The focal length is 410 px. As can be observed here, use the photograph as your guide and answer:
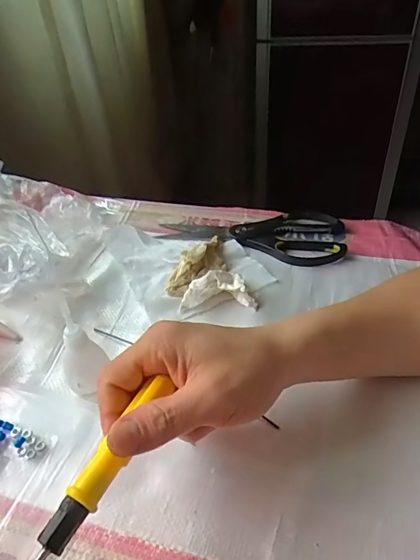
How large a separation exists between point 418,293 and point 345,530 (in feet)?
0.569

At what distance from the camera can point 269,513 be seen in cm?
25.4

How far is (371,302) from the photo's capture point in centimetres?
29.6

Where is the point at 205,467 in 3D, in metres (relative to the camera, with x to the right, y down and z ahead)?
(-0.003, 0.128, 0.279)

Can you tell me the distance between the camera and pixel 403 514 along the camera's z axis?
250 millimetres

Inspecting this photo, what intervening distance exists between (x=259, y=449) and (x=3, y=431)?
0.188 m

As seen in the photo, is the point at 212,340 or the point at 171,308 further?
the point at 171,308

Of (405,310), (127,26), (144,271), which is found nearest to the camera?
(405,310)

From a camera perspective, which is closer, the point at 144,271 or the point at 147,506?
the point at 147,506

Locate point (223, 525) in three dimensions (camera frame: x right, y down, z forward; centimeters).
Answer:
(0.9, 15.1, 25.0)

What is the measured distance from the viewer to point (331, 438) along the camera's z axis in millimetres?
284

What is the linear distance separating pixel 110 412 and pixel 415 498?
0.646ft

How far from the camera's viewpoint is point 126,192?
1302mm

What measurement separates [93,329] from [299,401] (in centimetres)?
20.4

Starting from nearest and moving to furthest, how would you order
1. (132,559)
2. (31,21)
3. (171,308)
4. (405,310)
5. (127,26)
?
(132,559) < (405,310) < (171,308) < (31,21) < (127,26)

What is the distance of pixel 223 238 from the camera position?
486 millimetres

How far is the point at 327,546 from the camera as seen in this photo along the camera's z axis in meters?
0.237

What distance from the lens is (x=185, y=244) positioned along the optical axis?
477mm

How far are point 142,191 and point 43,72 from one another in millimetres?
433

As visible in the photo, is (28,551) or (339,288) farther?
(339,288)

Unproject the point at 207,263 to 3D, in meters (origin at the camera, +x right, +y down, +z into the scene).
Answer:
(-0.003, -0.018, 0.435)

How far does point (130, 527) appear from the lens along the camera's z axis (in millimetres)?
251

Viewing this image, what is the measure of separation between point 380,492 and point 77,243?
391 mm
